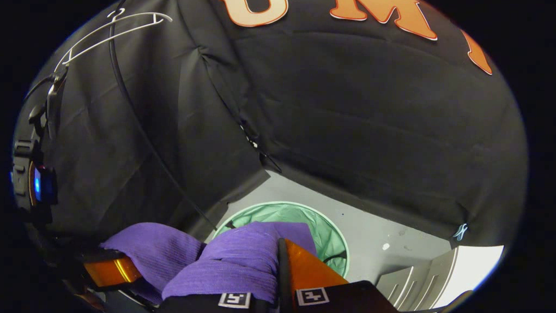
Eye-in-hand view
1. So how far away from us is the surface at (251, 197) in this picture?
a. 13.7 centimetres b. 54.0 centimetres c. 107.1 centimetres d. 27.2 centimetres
c
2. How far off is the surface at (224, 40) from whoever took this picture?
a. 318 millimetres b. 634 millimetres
b
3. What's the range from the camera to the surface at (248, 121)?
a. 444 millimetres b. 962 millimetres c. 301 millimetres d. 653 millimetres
b
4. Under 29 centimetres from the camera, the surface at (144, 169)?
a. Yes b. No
b
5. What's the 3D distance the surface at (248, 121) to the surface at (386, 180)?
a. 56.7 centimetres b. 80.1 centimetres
b
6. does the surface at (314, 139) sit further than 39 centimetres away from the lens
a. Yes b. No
a
